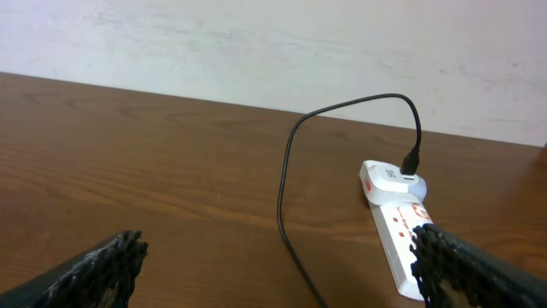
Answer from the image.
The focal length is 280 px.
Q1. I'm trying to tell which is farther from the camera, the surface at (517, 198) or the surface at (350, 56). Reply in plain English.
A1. Given the surface at (517, 198) and the surface at (350, 56), the farther one from the lens is the surface at (350, 56).

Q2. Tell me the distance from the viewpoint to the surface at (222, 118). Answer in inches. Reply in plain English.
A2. Along the camera's viewing axis, the surface at (222, 118) is 21.7 inches out.

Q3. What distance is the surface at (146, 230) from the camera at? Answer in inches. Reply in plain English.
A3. The z-distance from the camera to the surface at (146, 230) is 11.8 inches.

